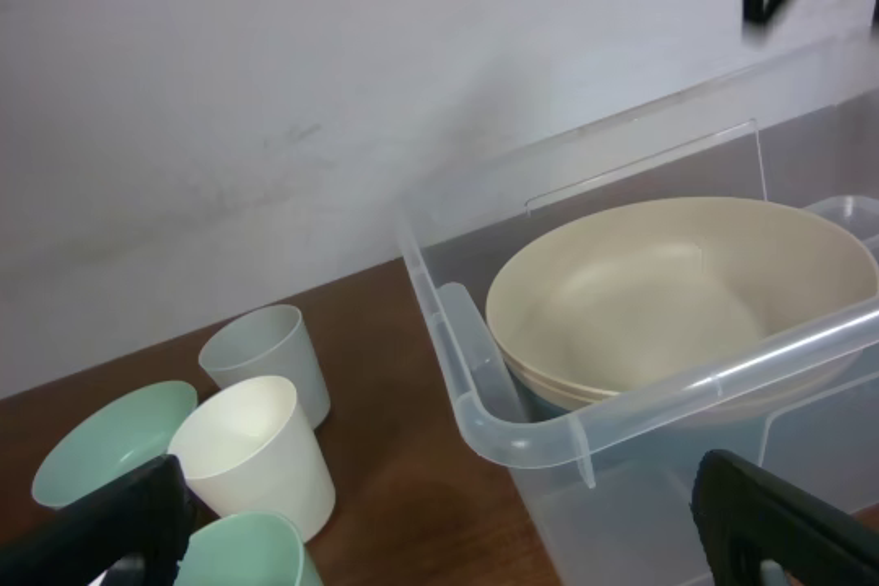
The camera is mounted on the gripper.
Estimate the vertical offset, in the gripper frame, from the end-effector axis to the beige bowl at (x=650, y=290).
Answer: down: 90 mm
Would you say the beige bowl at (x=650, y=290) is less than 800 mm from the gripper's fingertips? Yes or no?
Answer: yes
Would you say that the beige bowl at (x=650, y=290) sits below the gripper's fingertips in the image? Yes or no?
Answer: no
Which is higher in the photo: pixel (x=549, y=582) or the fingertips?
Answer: the fingertips
